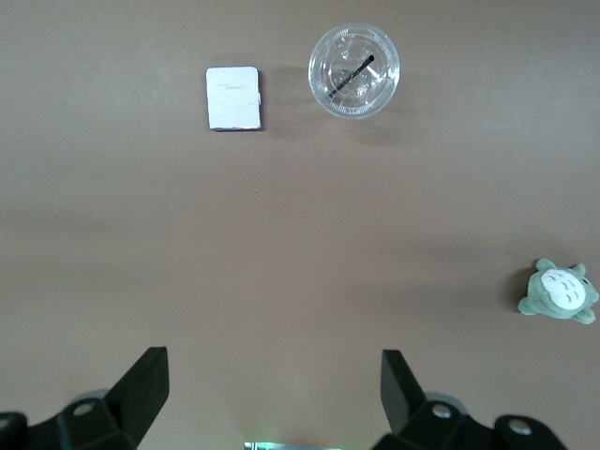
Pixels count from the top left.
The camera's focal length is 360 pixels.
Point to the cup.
(354, 69)
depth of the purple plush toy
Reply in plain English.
I can't see the purple plush toy here.
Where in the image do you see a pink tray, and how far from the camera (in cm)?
The camera can't see the pink tray from here.
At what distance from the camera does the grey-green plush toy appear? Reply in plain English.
It's about 51.5 cm away.
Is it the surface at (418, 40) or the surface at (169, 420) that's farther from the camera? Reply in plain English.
the surface at (169, 420)
